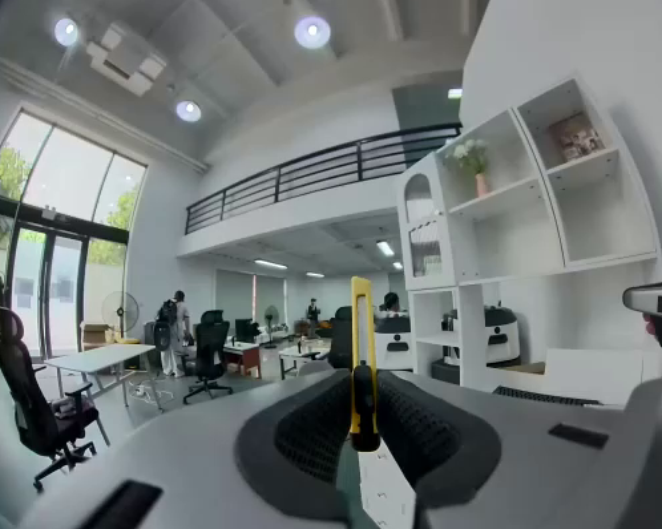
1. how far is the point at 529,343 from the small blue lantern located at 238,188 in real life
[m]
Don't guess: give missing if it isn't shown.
missing
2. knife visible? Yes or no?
yes
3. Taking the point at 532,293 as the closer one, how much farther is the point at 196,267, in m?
3.65 meters
